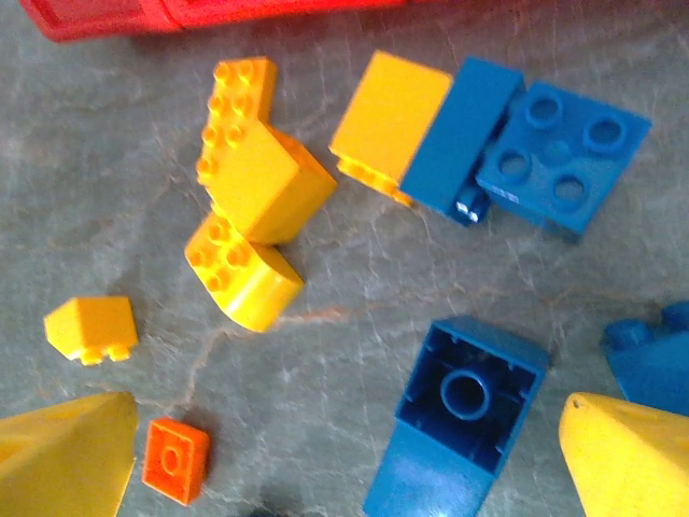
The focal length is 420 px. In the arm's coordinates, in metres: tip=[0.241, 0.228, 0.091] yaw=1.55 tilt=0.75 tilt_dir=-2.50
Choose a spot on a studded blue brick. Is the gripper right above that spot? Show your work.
Studded blue brick: pixel (477, 376)
Where the gripper would land: (408, 386)
Offset right in the picture ≈ 0.021 m
Offset up in the picture ≈ 0.004 m
Picture right, in the arm's axes = (cos(yaw), sin(yaw)) = (cos(1.55), sin(1.55)) = (0.021, 1.000)
Picture up, in the arm's axes = (-sin(yaw), cos(yaw)) = (-1.000, 0.021)
Move = offset right * picture right + offset up * picture up = 0.021 * (0.021, 1.000) + 0.004 * (-1.000, 0.021) = (-0.004, 0.021) m
Goal = tip + move = (0.241, 0.228) + (-0.004, 0.021) = (0.237, 0.249) m
Distance to move = sqrt((-0.004)^2 + 0.021^2) = 0.021 m
Lined up (within 0.02 m)? 0.021 >= 0.02, so no
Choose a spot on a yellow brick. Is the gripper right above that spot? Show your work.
Yellow brick: pixel (401, 94)
Where the gripper would land: (408, 386)
Offset right in the picture ≈ -0.003 m
Offset up in the picture ≈ 0.094 m
Picture right, in the arm's axes = (cos(yaw), sin(yaw)) = (cos(1.55), sin(1.55)) = (0.021, 1.000)
Picture up, in the arm's axes = (-sin(yaw), cos(yaw)) = (-1.000, 0.021)
Move = offset right * picture right + offset up * picture up = -0.003 * (0.021, 1.000) + 0.094 * (-1.000, 0.021) = (-0.094, -0.001) m
Goal = tip + move = (0.241, 0.228) + (-0.094, -0.001) = (0.147, 0.227) m
Distance to move = sqrt((-0.094)^2 + (-0.001)^2) = 0.094 m
Lined up (within 0.02 m)? 0.094 >= 0.02, so no
